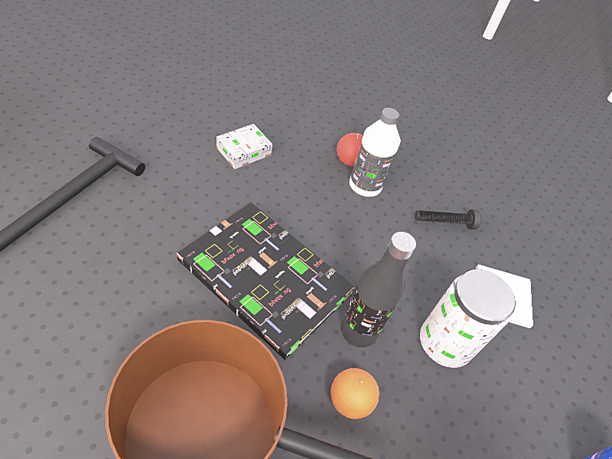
Between the book at 266,278 and the box at 244,146, the one that comes first in depth is the book.
Measured from the camera, the closer of the hammer at 72,189 and pixel 212,88 is the hammer at 72,189.
Of the bottle at 375,154 and pixel 298,347, nearest the camera position is pixel 298,347.
